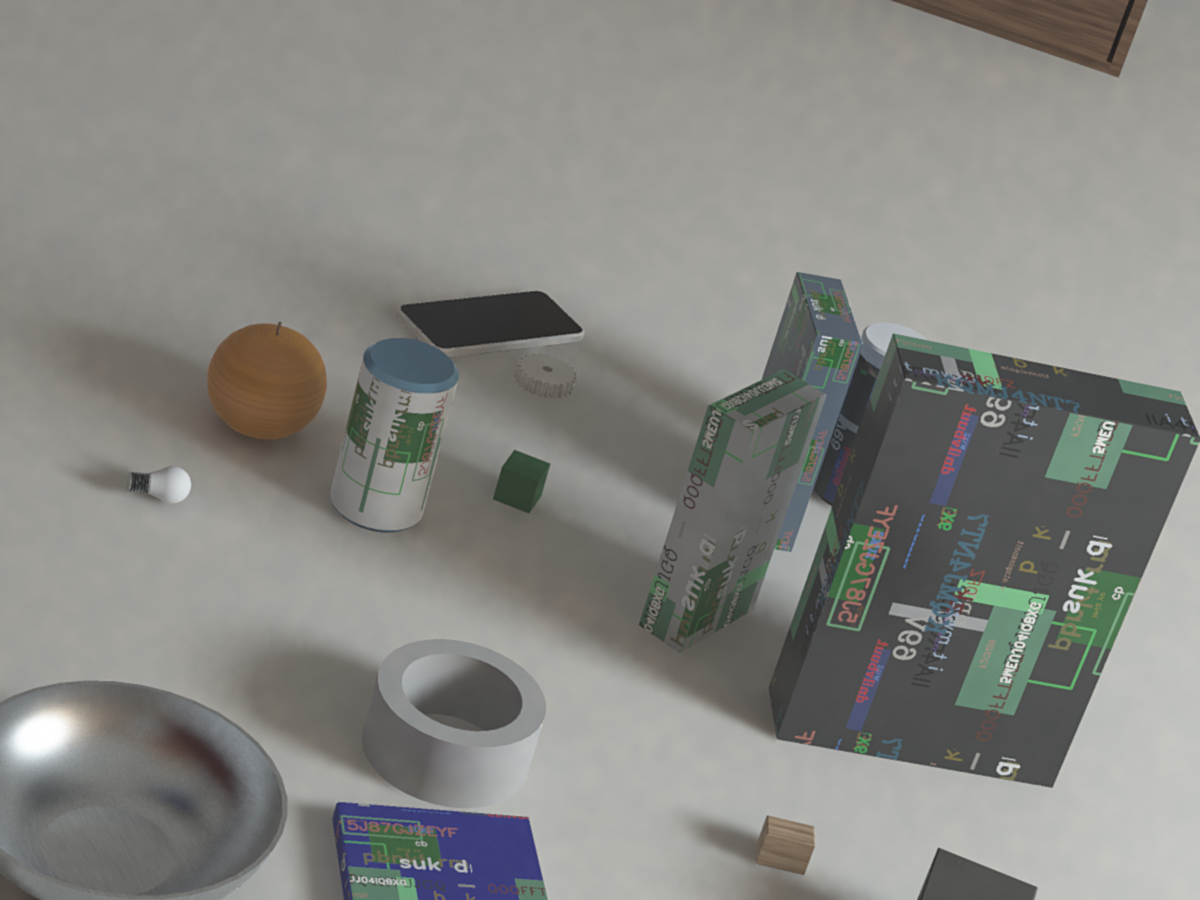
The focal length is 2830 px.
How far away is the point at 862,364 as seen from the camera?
207.3 centimetres

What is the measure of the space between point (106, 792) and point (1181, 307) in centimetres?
128.9

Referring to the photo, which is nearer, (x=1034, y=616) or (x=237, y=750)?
(x=237, y=750)

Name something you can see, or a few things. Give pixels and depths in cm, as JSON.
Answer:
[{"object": "box", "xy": [979, 561], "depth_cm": 179.0}]

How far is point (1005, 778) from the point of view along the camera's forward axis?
188.5 cm

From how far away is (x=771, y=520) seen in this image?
6.317 ft

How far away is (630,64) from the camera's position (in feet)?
8.980

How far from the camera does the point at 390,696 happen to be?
1714 mm

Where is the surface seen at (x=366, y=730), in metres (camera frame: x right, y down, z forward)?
(-0.143, 0.172, 1.740)

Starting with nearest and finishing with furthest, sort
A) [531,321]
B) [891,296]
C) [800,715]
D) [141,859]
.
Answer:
1. [141,859]
2. [800,715]
3. [531,321]
4. [891,296]

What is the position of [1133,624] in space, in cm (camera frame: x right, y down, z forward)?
(39.5, 12.9, 209.5)

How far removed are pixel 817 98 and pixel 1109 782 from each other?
1046 millimetres

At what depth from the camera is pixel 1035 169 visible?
2768 mm

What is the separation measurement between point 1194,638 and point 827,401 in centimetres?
34.7

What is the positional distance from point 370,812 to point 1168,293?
1.194 metres

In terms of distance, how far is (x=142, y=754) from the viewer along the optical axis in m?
1.656

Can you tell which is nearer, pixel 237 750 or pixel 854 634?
pixel 237 750

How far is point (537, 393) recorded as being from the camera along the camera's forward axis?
2159 mm
